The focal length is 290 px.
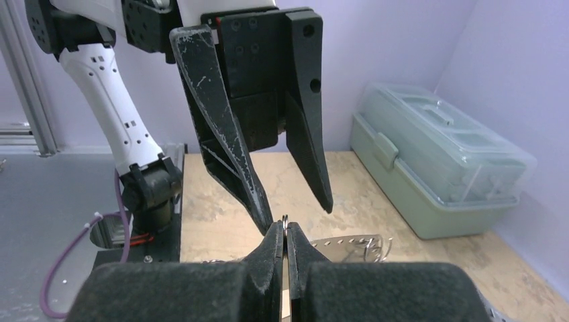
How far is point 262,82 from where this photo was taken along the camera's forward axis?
0.195 m

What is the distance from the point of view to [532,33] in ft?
2.098

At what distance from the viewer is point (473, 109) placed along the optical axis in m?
0.778

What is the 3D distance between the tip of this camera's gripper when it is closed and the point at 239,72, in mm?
96

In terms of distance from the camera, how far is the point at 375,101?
790 millimetres

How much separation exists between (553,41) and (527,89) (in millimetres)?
99

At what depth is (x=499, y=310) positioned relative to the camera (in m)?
0.511

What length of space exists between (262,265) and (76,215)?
608 mm

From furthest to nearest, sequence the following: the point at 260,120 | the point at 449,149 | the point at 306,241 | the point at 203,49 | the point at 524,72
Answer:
the point at 524,72 → the point at 449,149 → the point at 260,120 → the point at 203,49 → the point at 306,241

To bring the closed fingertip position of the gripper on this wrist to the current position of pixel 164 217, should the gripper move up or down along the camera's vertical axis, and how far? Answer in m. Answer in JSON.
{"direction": "down", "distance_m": 0.067}

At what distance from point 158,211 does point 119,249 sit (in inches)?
3.54

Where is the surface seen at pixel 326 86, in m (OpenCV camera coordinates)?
(0.101, -0.218, 0.805)

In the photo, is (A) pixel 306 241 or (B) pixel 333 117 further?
(B) pixel 333 117

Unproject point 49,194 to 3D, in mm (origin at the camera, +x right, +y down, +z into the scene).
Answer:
(-478, 59, 573)

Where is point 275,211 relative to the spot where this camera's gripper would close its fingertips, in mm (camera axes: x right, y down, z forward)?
(-30, 76, 492)

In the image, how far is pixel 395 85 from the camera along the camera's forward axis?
82.2 cm

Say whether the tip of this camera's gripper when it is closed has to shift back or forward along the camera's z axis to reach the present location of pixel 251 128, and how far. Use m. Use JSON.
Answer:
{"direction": "forward", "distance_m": 0.068}

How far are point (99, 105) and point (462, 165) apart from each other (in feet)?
1.994

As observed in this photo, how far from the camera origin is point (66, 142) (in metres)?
0.697

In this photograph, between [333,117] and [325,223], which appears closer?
[325,223]

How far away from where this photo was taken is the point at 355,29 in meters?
0.734

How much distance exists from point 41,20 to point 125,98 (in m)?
0.133

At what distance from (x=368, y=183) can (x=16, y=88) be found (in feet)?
2.672

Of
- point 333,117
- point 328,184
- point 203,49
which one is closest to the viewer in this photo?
point 203,49

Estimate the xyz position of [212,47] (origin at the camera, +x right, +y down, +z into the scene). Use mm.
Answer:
(-42, -64, 158)

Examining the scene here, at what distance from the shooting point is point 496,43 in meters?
0.713

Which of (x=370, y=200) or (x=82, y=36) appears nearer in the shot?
(x=82, y=36)
